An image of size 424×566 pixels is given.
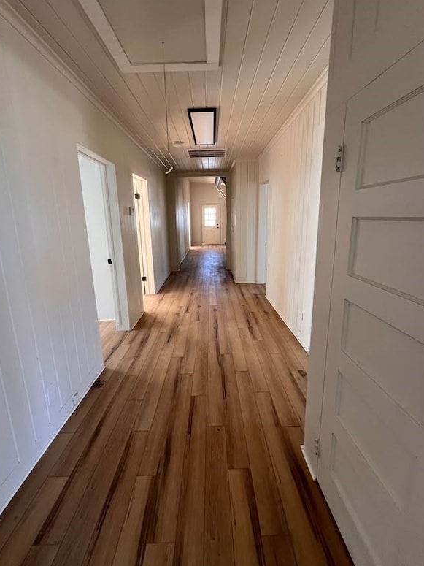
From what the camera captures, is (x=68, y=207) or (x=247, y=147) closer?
(x=68, y=207)

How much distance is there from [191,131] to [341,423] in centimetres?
345

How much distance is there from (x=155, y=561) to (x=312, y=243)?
243 cm

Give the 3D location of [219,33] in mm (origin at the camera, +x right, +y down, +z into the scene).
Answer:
(44, -1533, 1468)

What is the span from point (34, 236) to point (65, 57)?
1299mm

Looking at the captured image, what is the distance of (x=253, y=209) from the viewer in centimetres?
498

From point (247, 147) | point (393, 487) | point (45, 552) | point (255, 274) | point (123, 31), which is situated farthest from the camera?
point (255, 274)

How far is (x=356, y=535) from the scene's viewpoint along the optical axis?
105cm

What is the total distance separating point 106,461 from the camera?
1.56 meters

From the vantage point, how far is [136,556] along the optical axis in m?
1.13

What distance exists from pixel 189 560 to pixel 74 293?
5.62 ft

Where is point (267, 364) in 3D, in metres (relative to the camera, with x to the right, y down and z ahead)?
(0.55, 0.80, 2.51)

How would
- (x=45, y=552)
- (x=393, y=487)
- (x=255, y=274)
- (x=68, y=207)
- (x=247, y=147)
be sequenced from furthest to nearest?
1. (x=255, y=274)
2. (x=247, y=147)
3. (x=68, y=207)
4. (x=45, y=552)
5. (x=393, y=487)

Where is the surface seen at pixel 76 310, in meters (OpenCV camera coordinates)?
(-1.08, 0.21, 2.02)

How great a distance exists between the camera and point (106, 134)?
2.58 metres

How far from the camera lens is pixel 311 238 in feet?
8.20

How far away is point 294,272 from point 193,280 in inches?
119

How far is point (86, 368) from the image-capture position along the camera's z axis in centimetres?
215

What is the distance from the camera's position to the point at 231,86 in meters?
2.12

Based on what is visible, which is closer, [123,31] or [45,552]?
[45,552]

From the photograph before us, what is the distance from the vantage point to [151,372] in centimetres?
242

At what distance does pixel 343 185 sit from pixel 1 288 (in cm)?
169
